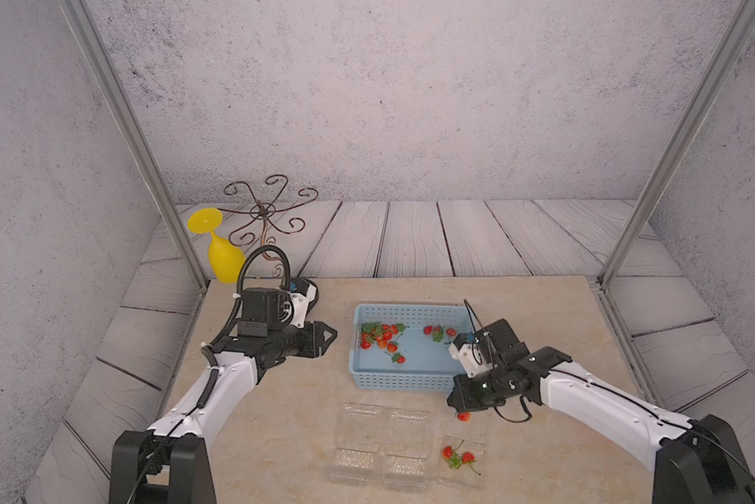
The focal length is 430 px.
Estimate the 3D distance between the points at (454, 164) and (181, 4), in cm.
61.8
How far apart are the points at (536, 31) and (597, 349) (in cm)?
72.8
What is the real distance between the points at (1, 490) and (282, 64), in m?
0.852
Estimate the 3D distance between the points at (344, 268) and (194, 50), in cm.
61.4
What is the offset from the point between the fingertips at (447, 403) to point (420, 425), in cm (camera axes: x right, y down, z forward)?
-4.7, 6.6, 7.6
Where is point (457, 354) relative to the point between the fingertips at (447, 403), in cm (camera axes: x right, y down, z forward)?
1.3, -10.3, -4.2
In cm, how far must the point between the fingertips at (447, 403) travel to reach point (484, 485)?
17.4
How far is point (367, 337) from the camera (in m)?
1.082
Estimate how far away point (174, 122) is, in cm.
92.3
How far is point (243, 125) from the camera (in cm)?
93.6
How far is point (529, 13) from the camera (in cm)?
77.8
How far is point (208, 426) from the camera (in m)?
0.497
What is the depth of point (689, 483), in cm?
43.3
